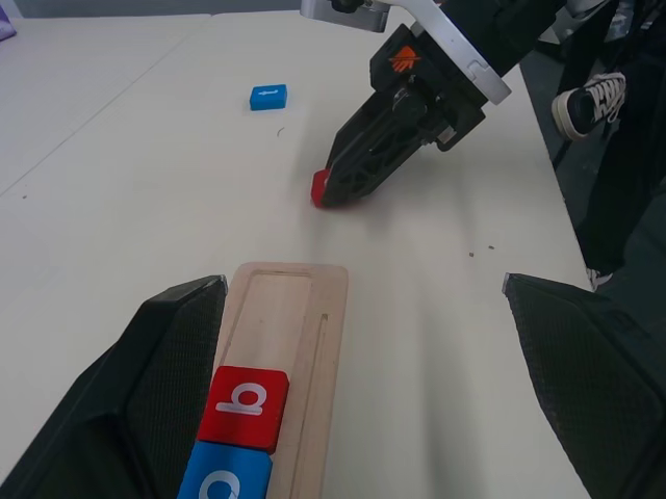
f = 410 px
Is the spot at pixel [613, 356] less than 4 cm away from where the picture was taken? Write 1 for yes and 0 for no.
0
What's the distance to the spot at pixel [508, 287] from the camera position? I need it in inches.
4.1 in
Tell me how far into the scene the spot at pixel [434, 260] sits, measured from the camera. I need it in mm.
220 mm
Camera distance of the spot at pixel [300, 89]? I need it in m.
0.380 m
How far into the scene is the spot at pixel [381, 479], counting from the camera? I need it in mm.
147 mm
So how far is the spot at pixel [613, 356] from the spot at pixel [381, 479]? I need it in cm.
10.8 cm
